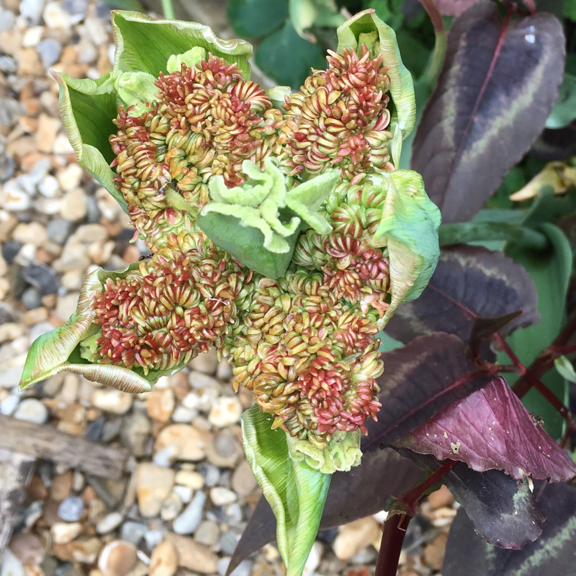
Physically, the pebble at (182, 443) is about 2 cm in length.
A gripper closing on the dense floral cluster at (215, 288) needs an opening of about 7 cm.
Measured along its longest side, the grey stone at (191, 516) is about 2 cm.
Of the dense floral cluster at (215, 288) and the pebble at (182, 443), the more remote from the camera is the pebble.
Depth-wise, of the brown pebble at (436, 551) and the green tulip petal at (78, 344), the nearer is the green tulip petal.
